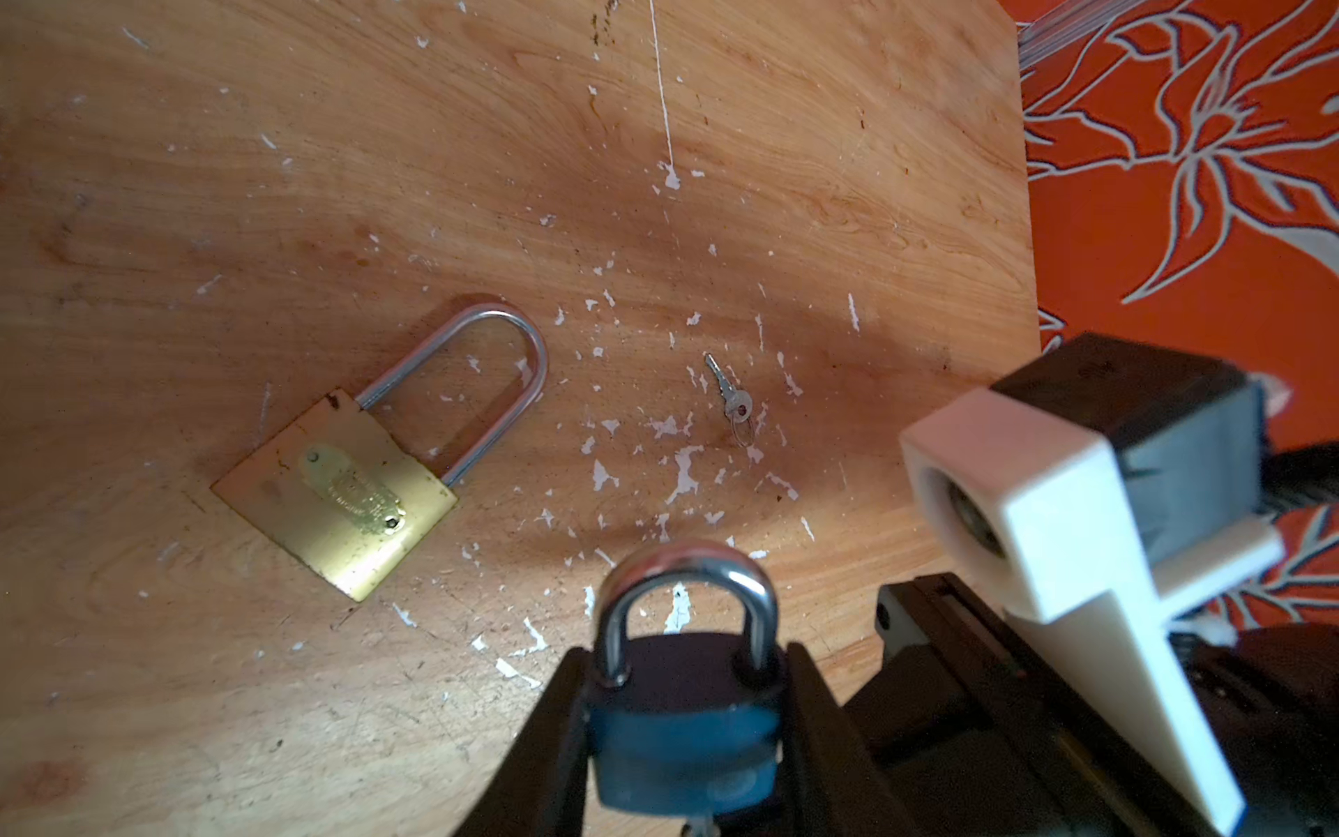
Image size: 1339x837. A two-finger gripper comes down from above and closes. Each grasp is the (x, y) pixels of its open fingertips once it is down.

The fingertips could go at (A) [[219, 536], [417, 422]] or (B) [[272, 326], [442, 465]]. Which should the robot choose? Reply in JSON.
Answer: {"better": "A", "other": "finger_hits_object"}

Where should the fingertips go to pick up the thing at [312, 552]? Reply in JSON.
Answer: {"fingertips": [[328, 364], [481, 496]]}

